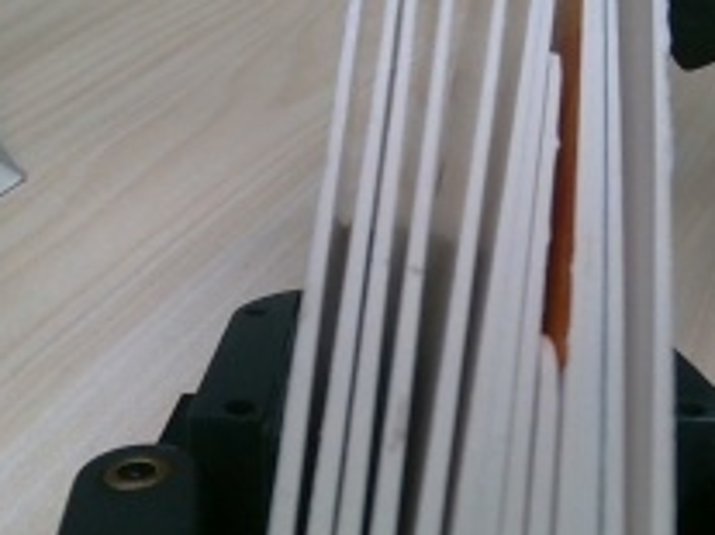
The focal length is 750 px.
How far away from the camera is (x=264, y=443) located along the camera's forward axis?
7.7 cm

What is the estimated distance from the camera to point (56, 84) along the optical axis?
0.27 metres

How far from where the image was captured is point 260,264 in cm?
22.4

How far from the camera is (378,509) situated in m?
0.07

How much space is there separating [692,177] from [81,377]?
217 mm

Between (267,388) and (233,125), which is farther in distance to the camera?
(233,125)

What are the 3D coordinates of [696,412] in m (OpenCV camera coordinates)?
(0.037, 0.016, 0.081)

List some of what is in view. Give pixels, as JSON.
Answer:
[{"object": "book", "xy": [481, 333]}]

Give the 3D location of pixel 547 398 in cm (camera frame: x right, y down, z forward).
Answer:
(1.8, 1.2, 7.0)

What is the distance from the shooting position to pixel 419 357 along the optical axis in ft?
0.25

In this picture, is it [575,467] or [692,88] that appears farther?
[692,88]

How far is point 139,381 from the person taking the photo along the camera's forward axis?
192 millimetres

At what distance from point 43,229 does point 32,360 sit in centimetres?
4.8

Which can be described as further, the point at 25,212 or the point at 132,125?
the point at 132,125

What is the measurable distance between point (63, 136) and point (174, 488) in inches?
8.29

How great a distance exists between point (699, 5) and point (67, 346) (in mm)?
170

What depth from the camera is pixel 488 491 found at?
0.219 ft

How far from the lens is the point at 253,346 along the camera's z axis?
9.3 centimetres
